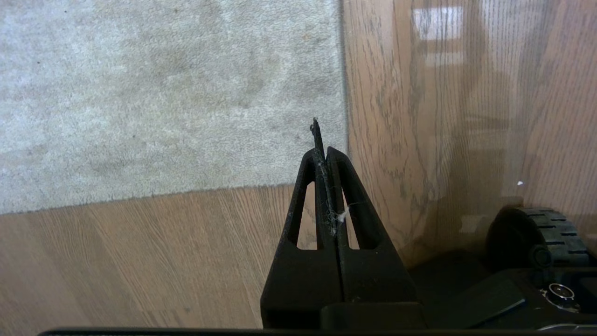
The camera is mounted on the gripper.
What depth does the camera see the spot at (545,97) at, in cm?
Roughly 43.4 cm from the viewpoint.
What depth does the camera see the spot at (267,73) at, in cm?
Roughly 42.4 cm from the viewpoint.
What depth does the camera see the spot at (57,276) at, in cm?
Roughly 63.2 cm from the viewpoint.
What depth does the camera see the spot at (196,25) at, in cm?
Roughly 40.5 cm from the viewpoint.
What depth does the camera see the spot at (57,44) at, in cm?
Roughly 42.5 cm from the viewpoint.
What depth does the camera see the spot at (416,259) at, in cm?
Roughly 56.9 cm from the viewpoint.
